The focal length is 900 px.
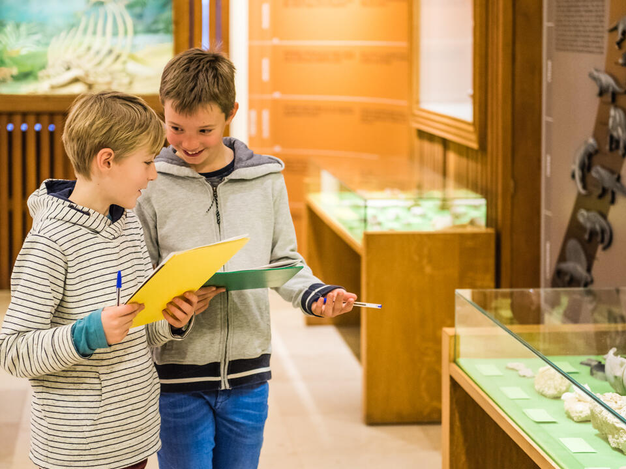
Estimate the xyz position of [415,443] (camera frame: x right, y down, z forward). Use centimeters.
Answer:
(52, 106, 458)

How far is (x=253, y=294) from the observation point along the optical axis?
2.38m

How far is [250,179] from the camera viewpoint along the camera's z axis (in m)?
2.38

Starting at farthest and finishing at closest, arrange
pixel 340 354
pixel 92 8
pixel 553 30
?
pixel 92 8, pixel 340 354, pixel 553 30

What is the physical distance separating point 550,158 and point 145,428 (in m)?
3.19

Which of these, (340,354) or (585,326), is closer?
(585,326)

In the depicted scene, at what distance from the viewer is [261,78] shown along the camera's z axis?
28.1 feet

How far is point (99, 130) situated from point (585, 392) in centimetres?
132

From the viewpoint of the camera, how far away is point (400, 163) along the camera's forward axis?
686 cm

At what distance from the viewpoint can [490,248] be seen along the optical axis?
4.83 metres

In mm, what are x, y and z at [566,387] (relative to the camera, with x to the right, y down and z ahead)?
(662, 400, 2362)

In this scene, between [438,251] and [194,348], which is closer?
[194,348]

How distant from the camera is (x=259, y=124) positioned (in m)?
8.66

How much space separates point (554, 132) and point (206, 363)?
288 cm

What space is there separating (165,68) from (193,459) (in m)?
0.99

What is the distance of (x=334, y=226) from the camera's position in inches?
228

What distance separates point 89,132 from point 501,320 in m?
1.49

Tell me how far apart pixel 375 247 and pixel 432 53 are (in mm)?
2222

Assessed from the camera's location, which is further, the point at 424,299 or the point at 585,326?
the point at 424,299

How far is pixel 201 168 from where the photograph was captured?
2.35m

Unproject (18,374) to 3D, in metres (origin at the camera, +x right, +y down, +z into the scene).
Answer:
(-0.61, 0.29, 1.85)

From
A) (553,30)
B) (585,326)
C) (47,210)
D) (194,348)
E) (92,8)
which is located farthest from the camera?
(92,8)

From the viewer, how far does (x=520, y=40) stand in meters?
4.80
